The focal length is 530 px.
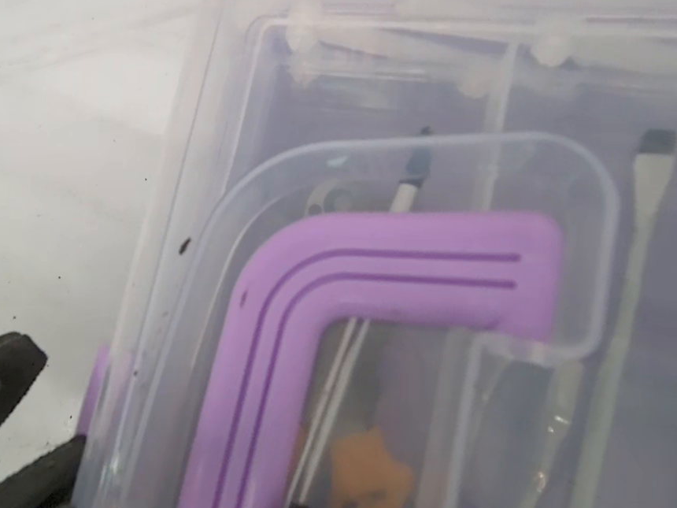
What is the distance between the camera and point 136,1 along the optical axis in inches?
10.29

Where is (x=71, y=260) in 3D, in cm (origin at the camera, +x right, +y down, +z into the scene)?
(-13.1, 0.3, 23.7)

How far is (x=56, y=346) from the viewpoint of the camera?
0.753 ft

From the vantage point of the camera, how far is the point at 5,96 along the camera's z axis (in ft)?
0.847

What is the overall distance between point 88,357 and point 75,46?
159 mm

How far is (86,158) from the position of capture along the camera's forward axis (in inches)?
9.70

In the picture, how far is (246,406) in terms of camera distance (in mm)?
98

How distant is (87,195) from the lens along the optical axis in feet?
0.796

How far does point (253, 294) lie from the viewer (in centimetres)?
10.2

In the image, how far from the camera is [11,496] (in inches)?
3.63

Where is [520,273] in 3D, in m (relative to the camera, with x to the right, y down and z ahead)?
(0.027, 0.003, 0.099)

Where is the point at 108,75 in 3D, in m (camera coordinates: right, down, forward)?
(-0.119, -0.088, 0.254)

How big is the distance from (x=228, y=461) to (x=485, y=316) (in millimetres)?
51

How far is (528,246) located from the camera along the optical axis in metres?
0.100

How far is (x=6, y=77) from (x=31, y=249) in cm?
10.0
